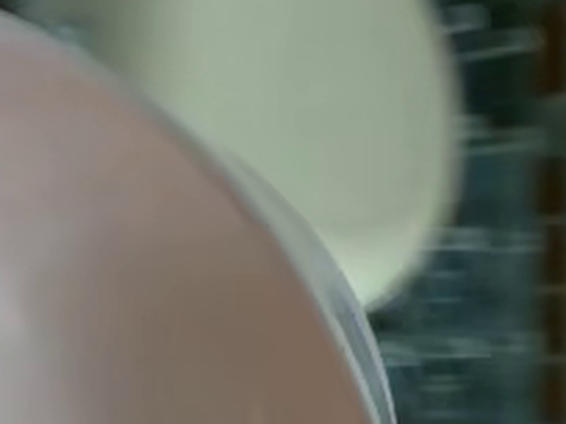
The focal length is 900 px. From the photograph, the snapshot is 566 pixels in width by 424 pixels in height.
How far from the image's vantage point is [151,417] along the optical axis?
0.146 m

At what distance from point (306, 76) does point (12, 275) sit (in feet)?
0.652

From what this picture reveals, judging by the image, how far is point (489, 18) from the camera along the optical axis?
478 mm

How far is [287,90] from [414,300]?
15.2 centimetres

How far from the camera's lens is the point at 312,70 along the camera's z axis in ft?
1.092

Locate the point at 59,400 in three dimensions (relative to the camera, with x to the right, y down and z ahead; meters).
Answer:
(-0.035, 0.030, 0.151)

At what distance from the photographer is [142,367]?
14.5 cm

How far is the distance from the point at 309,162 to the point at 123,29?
0.079m

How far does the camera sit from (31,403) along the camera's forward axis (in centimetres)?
15.1

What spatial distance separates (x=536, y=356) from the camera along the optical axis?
488mm

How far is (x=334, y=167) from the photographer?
13.16 inches

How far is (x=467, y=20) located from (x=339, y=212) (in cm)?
18.5

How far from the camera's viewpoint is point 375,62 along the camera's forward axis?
360mm

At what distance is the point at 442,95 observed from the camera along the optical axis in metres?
0.388

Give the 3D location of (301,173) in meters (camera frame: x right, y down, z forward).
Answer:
(0.008, -0.014, 0.321)

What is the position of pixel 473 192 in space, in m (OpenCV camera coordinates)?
(0.101, -0.010, 0.465)
